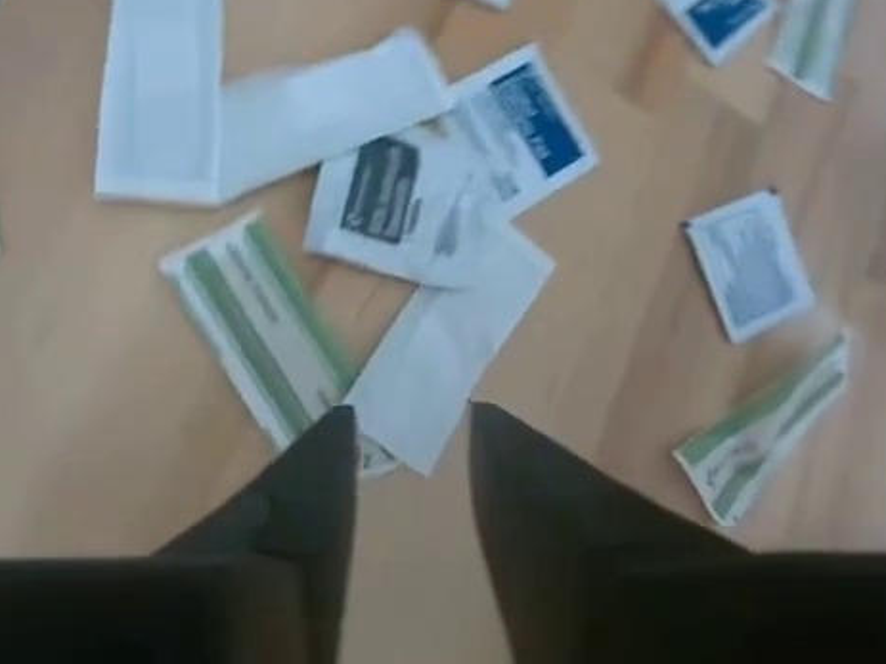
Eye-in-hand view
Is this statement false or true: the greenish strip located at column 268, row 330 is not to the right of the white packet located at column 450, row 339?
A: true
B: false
A: true
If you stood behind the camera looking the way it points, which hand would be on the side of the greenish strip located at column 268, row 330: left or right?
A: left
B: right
A: left
